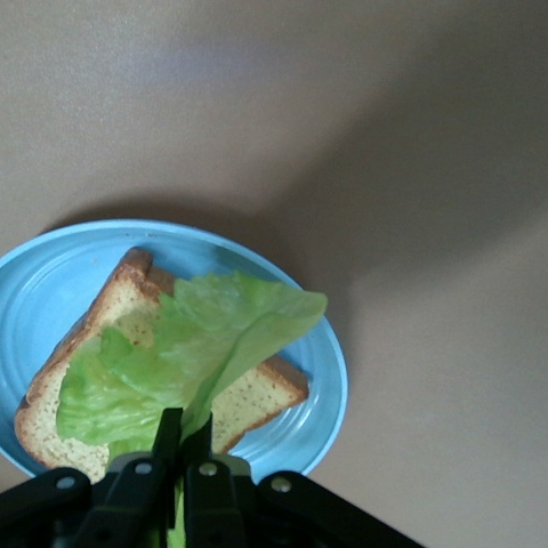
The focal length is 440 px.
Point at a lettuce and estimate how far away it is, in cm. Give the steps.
Location: (183, 364)
Opposite edges: (71, 437), (282, 282)
Size in the image = √((282 − 71)² + (437 − 282)²) = 262 px
Physical size ≈ 10.1 cm
Depth = focal length × physical size ÷ size in the image = 440 × 10.1 ÷ 262 = 17.0 cm
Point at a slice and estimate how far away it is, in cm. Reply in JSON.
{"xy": [243, 400], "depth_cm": 22.2}
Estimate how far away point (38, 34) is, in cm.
17.2
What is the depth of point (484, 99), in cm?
17.4
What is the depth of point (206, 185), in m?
0.198
